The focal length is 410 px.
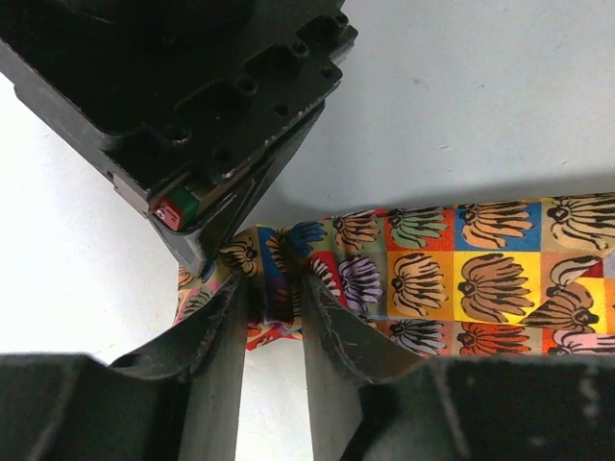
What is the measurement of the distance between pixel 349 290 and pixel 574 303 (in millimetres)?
62

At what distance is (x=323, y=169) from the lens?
0.15 metres

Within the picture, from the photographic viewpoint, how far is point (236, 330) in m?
0.13

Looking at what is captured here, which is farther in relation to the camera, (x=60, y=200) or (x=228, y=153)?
(x=60, y=200)

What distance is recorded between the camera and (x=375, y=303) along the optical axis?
13.7cm

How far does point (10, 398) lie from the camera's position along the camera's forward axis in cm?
3.0

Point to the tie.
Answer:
(481, 259)

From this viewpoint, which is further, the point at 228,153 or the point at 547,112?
the point at 547,112

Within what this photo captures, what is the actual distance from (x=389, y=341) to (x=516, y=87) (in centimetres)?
8.6

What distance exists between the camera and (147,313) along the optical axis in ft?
0.67

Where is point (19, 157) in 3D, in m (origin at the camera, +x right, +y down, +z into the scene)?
(-0.201, -0.051, 0.272)

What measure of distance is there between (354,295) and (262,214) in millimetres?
53

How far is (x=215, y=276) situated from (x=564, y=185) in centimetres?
11.6

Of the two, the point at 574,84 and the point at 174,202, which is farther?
the point at 574,84

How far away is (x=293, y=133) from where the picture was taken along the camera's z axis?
10.5cm

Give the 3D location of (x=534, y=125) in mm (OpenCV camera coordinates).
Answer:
(64, -30, 122)

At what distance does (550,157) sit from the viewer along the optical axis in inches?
4.72

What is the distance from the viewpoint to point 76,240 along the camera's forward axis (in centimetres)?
23.7
